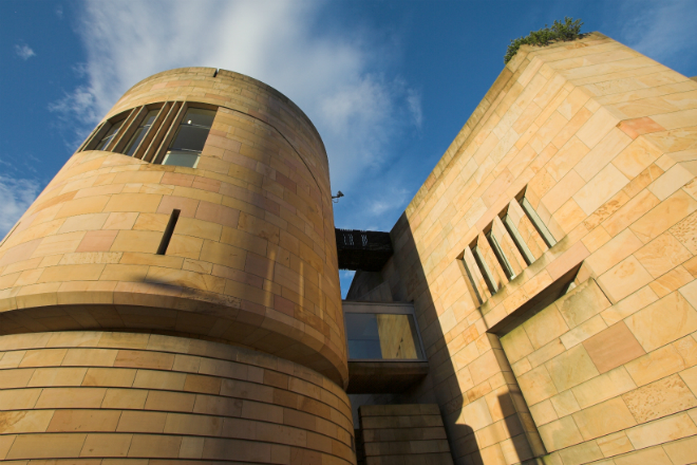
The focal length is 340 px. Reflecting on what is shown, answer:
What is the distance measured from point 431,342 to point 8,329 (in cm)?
1389

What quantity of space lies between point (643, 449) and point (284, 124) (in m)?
15.2

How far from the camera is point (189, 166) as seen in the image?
10836mm

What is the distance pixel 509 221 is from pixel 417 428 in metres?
8.37

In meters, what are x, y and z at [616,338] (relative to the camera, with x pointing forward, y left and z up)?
(8.67, -6.78, -2.69)

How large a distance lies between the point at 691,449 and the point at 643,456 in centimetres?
99

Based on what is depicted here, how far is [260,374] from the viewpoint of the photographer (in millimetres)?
7926

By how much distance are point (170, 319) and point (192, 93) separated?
32.2 feet

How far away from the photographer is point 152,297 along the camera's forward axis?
727 cm

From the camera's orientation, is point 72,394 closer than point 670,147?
Yes

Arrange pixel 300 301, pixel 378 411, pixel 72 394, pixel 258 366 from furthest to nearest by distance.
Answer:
pixel 378 411 > pixel 300 301 > pixel 258 366 > pixel 72 394

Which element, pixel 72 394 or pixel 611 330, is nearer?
pixel 72 394

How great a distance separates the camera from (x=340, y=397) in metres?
10.2

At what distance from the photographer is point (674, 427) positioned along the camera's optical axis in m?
7.26

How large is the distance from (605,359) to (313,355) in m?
7.64

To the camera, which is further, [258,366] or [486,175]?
[486,175]

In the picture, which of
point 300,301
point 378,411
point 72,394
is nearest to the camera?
point 72,394

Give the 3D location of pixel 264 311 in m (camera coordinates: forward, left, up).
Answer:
(8.40, 2.06, -1.93)

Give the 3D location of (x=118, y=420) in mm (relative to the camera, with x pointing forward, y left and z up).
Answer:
(6082, 4077, -3327)

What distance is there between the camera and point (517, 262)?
1181 cm

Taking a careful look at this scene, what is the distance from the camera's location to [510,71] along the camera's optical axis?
45.3 ft

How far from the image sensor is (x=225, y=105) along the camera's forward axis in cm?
1334

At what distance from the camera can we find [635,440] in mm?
7883
